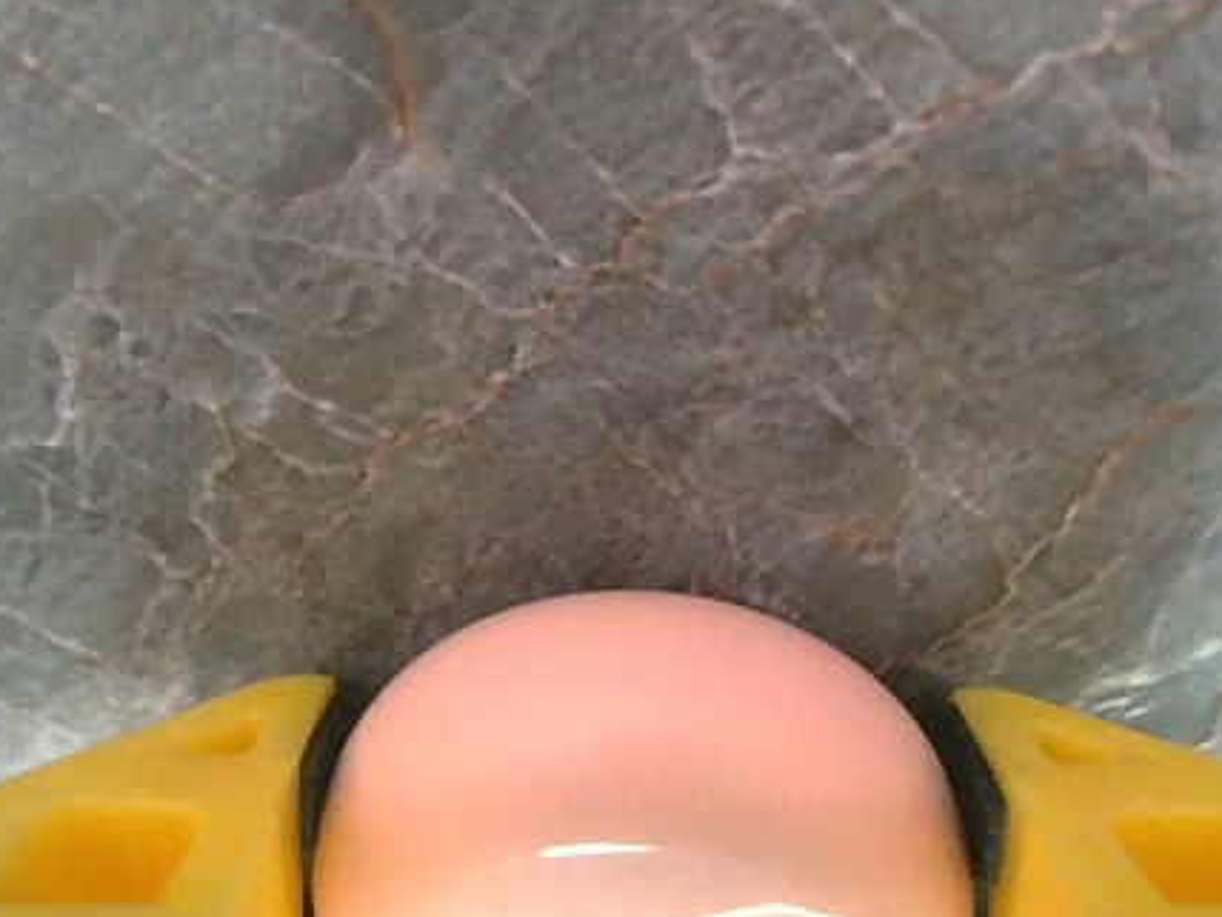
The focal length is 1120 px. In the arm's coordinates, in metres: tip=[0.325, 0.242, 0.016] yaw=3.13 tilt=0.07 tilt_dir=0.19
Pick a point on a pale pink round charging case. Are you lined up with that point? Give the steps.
Pale pink round charging case: pixel (646, 749)
Spot straight below the gripper: (661, 742)
Gap right in the image ~ 0.001 m
Gap up in the image ~ 0.017 m
Image right, in the arm's axes = (cos(yaw), sin(yaw)) = (cos(3.13), sin(3.13)) = (-1.000, 0.012)
Image up, in the arm's axes = (-sin(yaw), cos(yaw)) = (-0.012, -1.000)
Move = gap right * image right + gap up * image up = 0.001 * (-1.000, 0.012) + 0.017 * (-0.012, -1.000) = (-0.001, -0.017) m
Goal = tip + move = (0.325, 0.242) + (-0.001, -0.017) = (0.324, 0.225) m
Length of the move = sqrt((-0.001)**2 + (-0.017)**2) = 0.017 m
Lined up (within 0.02 m)? 0.017 < 0.02, so yes
